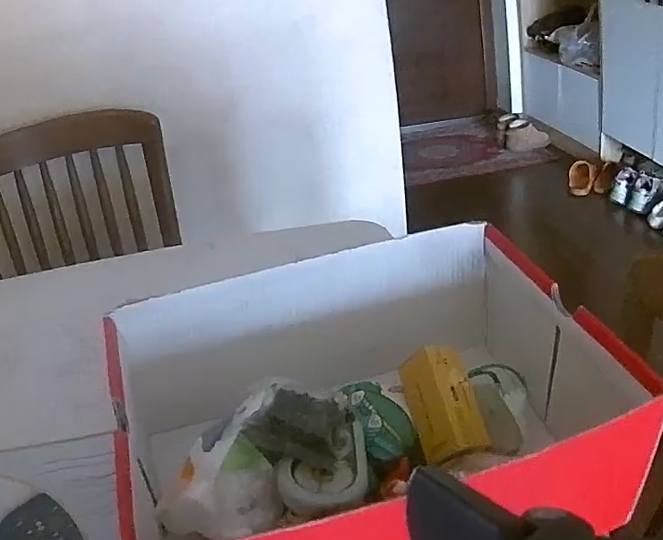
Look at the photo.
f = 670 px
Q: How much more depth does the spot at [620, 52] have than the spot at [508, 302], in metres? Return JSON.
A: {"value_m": 1.81}
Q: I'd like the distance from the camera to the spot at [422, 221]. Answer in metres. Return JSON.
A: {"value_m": 2.44}
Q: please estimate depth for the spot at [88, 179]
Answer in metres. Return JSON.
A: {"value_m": 1.29}
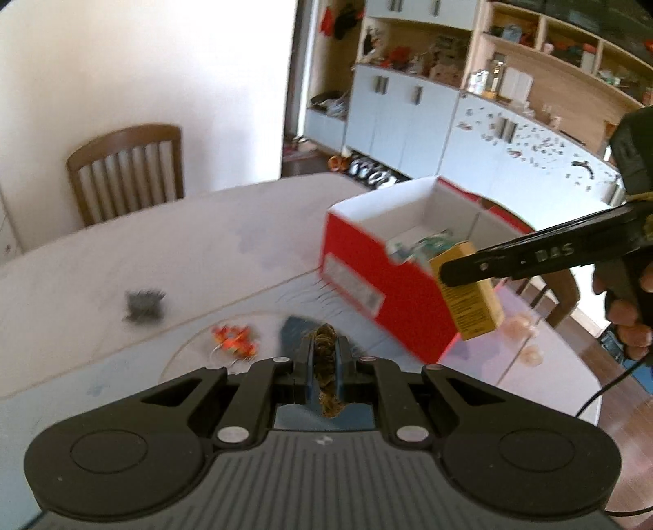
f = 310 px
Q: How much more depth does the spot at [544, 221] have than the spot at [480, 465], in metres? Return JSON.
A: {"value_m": 1.50}
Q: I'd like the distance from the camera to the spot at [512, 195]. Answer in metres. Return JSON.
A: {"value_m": 1.67}
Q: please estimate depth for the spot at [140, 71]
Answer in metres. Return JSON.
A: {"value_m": 0.76}
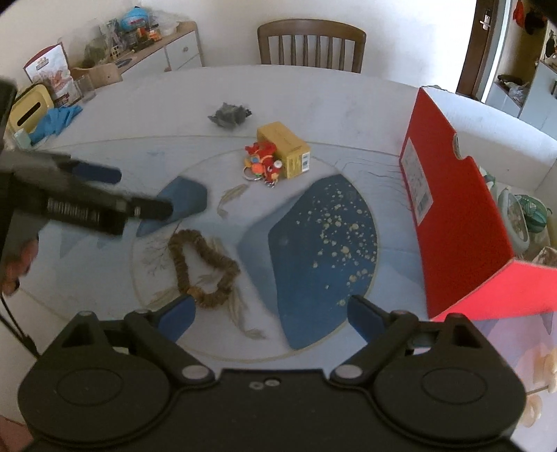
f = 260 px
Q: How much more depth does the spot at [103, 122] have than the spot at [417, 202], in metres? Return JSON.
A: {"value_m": 0.19}
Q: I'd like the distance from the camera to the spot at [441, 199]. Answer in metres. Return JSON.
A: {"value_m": 0.18}
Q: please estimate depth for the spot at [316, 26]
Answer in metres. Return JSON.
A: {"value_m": 0.79}
